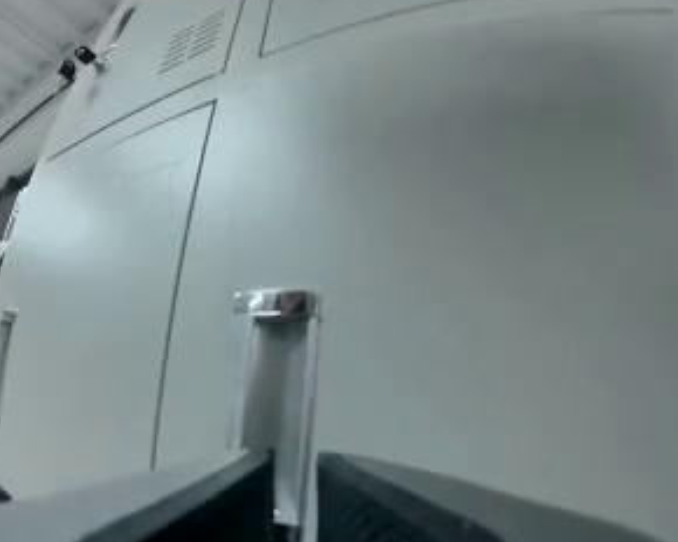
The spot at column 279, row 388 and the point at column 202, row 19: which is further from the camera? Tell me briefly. It would be the point at column 202, row 19.
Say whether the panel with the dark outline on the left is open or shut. The panel on the left looks shut.
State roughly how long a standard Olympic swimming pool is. A standard Olympic swimming pool is 50 metres long.
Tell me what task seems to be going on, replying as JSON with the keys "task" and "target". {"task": "reaching for or gripping a handle", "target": "shiny metal handle on a pale grey cabinet"}
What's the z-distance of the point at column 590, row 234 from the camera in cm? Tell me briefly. It's 12.0 cm away.
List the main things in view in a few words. Pale grey cabinet, shiny metal handle, vent slots, gripper fingers
